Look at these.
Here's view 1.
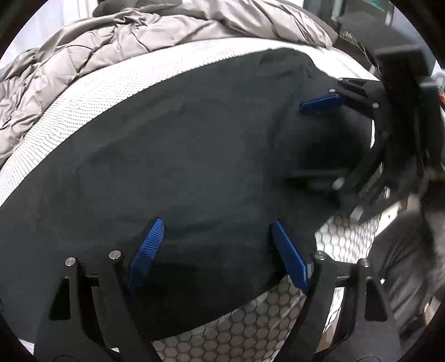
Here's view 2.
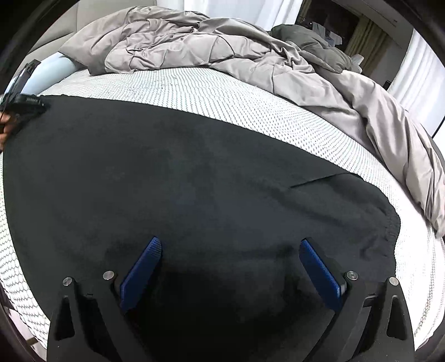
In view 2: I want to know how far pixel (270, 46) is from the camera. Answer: 454 mm
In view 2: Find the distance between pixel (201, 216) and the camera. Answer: 138 mm
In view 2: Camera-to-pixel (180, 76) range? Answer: 393 mm
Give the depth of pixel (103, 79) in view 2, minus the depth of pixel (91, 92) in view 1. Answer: 57 mm
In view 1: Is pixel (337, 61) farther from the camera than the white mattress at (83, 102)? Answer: yep
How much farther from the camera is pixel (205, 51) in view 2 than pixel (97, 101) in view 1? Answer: 187 mm
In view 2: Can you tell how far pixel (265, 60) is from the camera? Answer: 446 mm
